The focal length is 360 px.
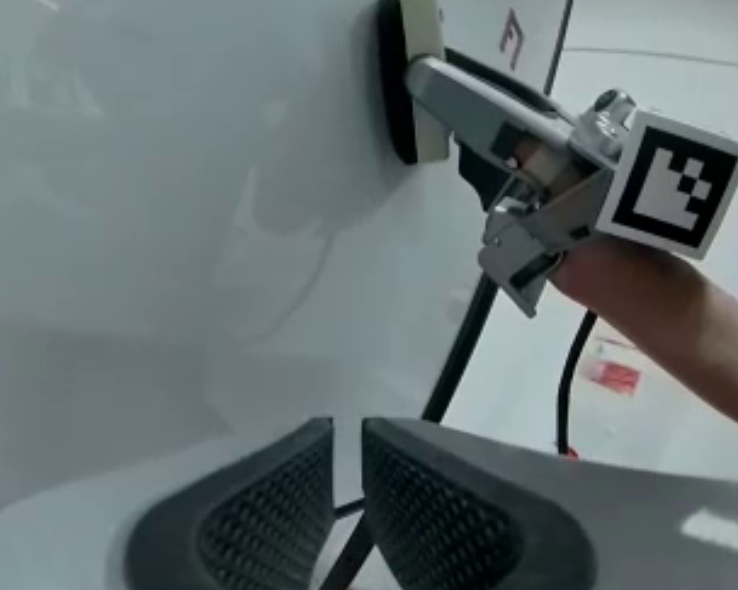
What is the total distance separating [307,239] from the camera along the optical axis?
0.755ft

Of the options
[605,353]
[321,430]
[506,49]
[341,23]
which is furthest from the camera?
[605,353]

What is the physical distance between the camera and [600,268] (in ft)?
0.68

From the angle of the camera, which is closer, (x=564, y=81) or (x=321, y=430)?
(x=321, y=430)

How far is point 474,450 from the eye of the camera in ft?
0.28

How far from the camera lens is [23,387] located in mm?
135

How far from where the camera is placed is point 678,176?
0.14 m

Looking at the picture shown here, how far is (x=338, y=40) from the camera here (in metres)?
0.19

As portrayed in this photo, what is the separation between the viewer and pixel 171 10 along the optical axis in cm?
12.3

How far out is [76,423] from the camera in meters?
0.16

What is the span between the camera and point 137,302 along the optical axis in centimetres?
16.6

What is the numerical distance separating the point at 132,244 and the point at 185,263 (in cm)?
3.0

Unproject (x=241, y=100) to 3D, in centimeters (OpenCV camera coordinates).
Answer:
(-6.6, -10.0, 16.6)

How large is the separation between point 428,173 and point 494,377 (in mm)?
946

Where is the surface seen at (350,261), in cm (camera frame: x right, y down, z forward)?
(-1.3, -2.5, 26.7)

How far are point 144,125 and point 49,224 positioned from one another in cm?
6.2

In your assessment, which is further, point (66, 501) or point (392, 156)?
point (392, 156)

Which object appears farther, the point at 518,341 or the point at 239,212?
the point at 518,341

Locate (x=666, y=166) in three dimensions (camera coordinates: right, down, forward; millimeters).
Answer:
(144, -57, 143)

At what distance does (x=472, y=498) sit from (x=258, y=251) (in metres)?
0.17

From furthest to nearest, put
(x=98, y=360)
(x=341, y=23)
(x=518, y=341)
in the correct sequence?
(x=518, y=341) > (x=341, y=23) > (x=98, y=360)

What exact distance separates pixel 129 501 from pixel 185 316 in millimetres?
134

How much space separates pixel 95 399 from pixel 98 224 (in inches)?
3.70
